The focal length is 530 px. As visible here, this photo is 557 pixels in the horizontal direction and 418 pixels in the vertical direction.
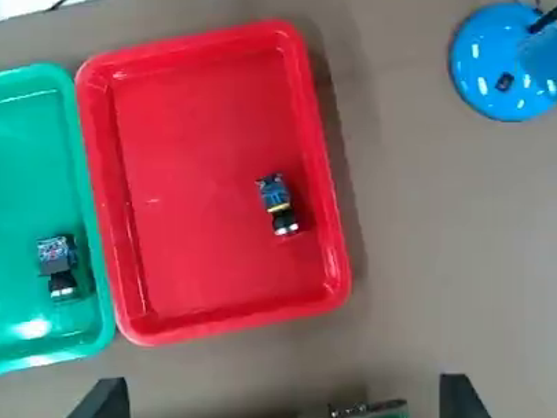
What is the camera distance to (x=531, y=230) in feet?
1.959

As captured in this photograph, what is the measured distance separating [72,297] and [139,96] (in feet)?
0.796

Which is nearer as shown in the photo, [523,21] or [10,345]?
[523,21]

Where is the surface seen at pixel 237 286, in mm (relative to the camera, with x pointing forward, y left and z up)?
(620, 46, -89)

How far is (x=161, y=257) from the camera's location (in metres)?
0.628

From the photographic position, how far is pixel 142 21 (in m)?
0.638

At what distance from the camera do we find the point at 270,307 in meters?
0.599

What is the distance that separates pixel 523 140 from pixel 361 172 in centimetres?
19.4

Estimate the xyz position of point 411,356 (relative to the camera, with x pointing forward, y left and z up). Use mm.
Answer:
(605, -153, -169)

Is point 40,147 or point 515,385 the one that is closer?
point 515,385

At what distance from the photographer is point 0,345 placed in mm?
640

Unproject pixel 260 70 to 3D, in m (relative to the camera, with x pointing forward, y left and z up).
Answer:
(0.623, 0.020, 0.162)

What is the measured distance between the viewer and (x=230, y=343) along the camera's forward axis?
622mm

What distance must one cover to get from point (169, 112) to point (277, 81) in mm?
130

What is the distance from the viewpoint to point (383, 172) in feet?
2.009

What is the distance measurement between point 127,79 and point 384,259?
1.201 feet

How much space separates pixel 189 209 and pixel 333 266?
179 mm

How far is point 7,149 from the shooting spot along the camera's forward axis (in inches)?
25.38

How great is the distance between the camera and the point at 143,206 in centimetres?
63.1

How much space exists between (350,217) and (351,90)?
0.150 m
